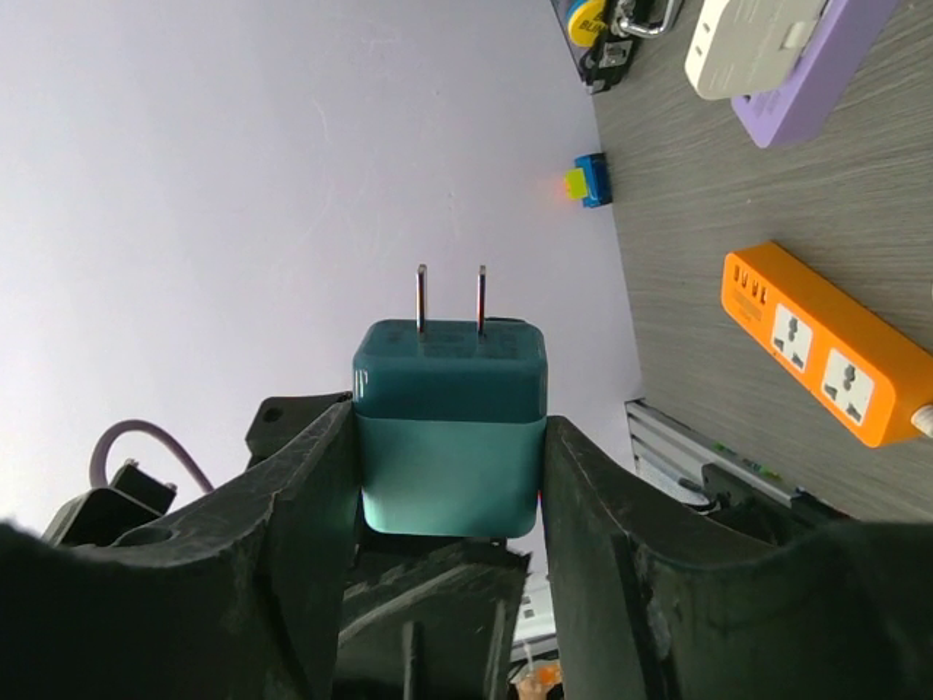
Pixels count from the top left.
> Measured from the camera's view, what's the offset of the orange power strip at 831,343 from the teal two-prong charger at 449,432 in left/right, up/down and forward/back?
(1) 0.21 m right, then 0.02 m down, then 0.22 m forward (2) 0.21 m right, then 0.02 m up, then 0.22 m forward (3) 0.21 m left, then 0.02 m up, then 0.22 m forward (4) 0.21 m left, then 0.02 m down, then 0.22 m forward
2
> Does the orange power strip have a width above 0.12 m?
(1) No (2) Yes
1
